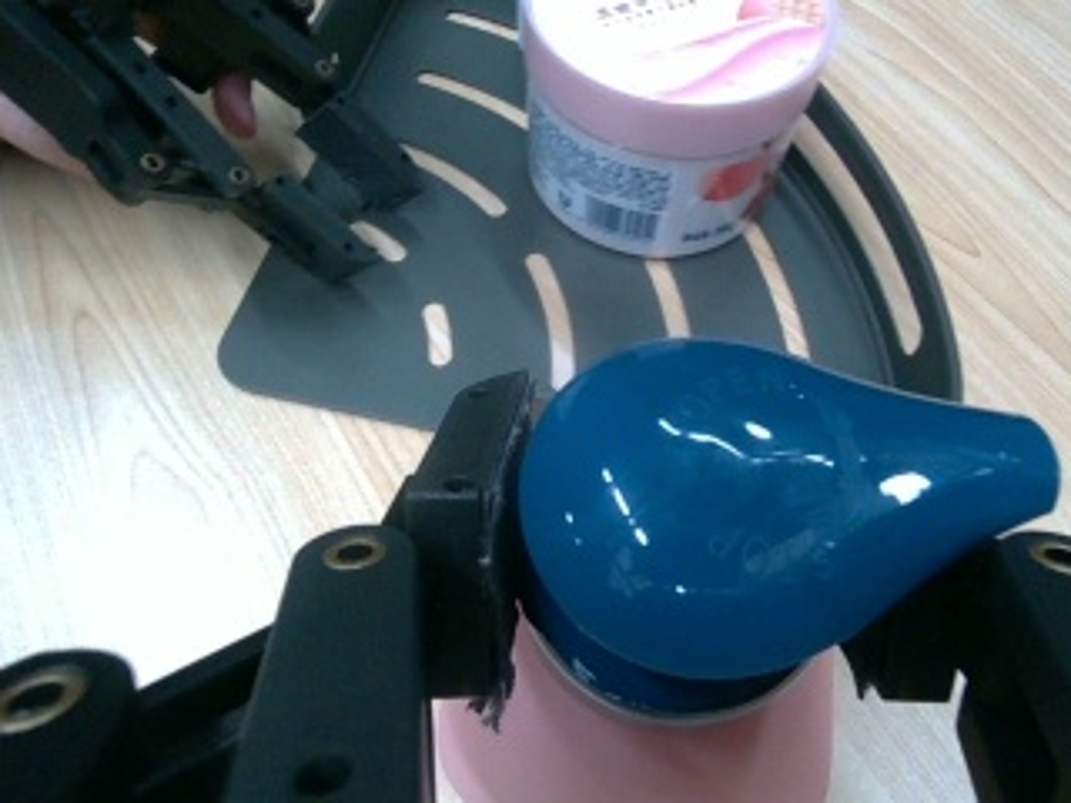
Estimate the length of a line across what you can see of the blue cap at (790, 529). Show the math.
Real span ≈ 3.7 cm
Endpoints: (668, 341), (858, 632)
Apparent span = √((858 − 668)² + (632 − 341)²) = 348 px
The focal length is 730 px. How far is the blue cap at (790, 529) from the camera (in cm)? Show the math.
Depth = focal length × real span ÷ apparent span = 730 × 3.7 ÷ 348 = 7.8 cm
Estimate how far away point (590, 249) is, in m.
0.260
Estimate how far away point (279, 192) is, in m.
0.208
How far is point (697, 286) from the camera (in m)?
0.256
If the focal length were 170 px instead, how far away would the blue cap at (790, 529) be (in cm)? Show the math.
Depth = focal length × real span ÷ apparent span = 170 × 3.7 ÷ 348 = 1.8 cm
